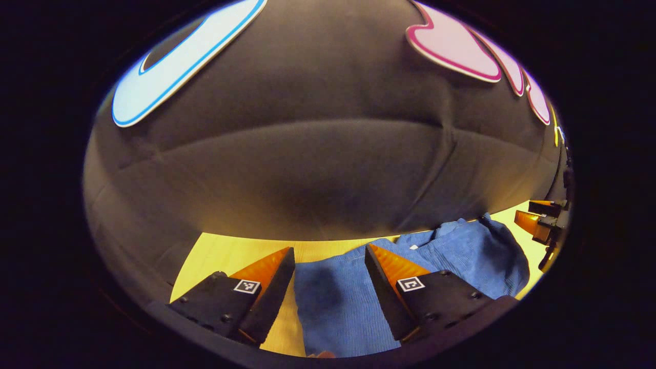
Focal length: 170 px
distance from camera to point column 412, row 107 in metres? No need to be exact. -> approx. 0.11 m
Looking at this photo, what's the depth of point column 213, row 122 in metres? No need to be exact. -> approx. 0.11 m
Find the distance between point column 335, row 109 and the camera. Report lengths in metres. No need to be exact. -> approx. 0.11 m
